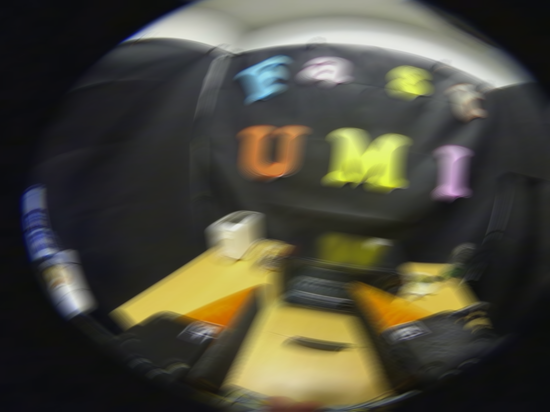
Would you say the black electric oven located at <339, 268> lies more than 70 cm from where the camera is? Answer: Nope
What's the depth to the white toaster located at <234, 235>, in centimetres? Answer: Roughly 66.4 cm
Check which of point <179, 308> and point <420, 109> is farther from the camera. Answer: Point <420, 109>
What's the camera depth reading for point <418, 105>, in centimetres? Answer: Roughly 56.3 cm
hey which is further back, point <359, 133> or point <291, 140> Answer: Point <291, 140>
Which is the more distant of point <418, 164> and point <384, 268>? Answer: Point <418, 164>
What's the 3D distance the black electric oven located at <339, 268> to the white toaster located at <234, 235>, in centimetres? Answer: Roughly 41.4 cm
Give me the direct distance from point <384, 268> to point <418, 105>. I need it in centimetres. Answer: Roughly 89.2 cm
